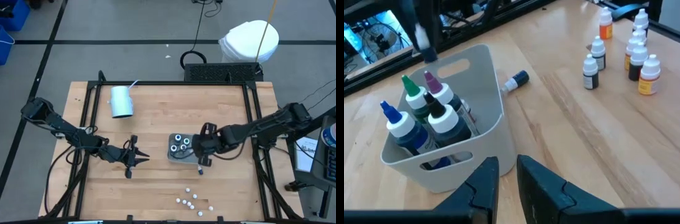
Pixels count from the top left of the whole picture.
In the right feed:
* **fingertip-to-small blue-capped bottle at column 514, row 81 distance:** 25.9 centimeters.
